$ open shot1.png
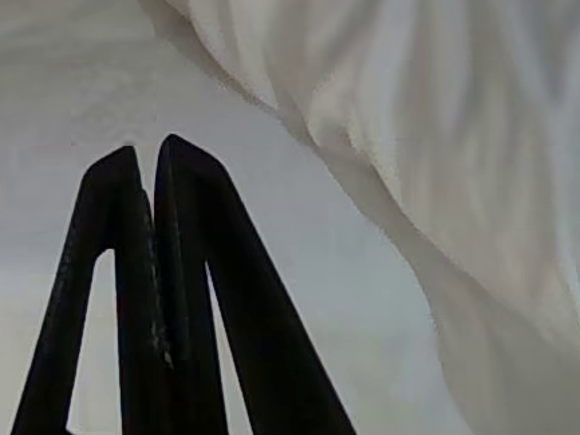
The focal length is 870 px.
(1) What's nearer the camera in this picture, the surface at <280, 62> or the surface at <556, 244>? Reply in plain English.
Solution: The surface at <556, 244> is closer.
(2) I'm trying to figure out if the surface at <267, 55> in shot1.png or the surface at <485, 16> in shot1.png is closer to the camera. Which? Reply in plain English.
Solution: The surface at <485, 16> in shot1.png is closer.
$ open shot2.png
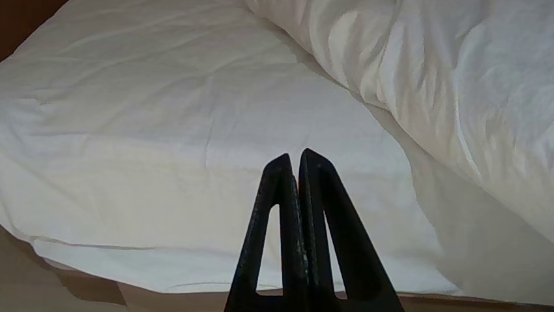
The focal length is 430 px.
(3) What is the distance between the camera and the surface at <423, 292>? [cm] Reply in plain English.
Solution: 64.9 centimeters from the camera.
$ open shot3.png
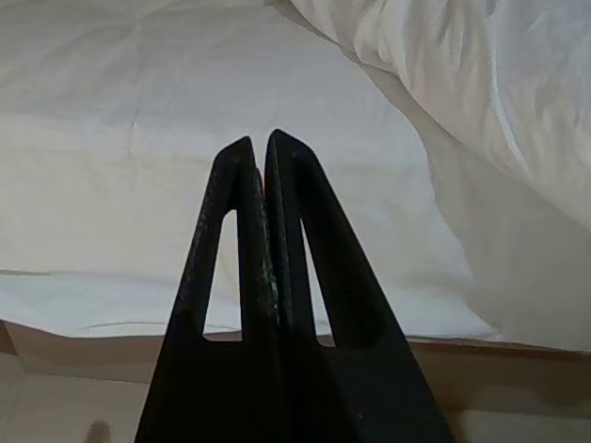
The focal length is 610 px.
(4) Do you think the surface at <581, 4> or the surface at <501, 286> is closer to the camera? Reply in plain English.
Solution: The closer one is the surface at <581, 4>.
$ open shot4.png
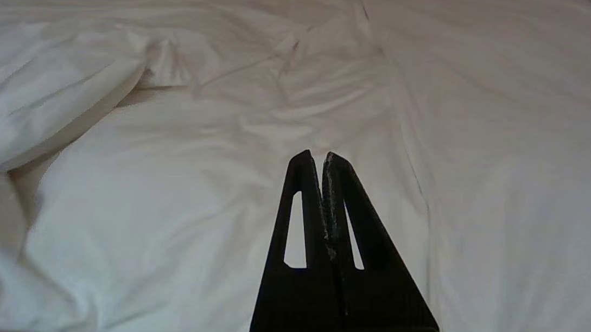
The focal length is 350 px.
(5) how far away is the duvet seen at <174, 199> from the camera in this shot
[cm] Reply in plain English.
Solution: Somewhere near 37.9 centimeters.
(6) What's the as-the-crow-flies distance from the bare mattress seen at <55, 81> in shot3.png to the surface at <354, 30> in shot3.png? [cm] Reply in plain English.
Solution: It comes to 27.5 centimeters.
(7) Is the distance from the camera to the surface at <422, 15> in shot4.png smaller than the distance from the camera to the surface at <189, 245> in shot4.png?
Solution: No
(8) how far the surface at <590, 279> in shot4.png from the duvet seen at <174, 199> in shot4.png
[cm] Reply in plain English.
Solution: I'd say 40.8 centimeters.
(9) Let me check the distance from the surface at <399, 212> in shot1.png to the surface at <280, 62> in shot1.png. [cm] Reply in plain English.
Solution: That's roughly 10.0 centimeters.
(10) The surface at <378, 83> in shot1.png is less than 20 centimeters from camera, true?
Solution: No
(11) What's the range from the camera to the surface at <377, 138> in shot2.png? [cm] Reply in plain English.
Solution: 54.3 centimeters or so.
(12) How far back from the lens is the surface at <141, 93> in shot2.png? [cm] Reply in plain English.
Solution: Roughly 59.5 centimeters.
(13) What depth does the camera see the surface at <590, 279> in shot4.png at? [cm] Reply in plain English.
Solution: Roughly 30.3 centimeters from the viewpoint.
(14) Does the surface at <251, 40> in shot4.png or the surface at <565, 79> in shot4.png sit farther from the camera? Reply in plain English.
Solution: Looks like the surface at <251, 40> in shot4.png.
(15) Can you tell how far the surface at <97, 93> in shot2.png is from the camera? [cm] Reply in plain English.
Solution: Looks like 59.4 centimeters.
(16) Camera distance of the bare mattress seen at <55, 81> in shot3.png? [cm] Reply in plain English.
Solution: Somewhere near 53.9 centimeters.
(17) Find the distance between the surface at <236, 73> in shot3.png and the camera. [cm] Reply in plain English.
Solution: Around 55.6 centimeters.
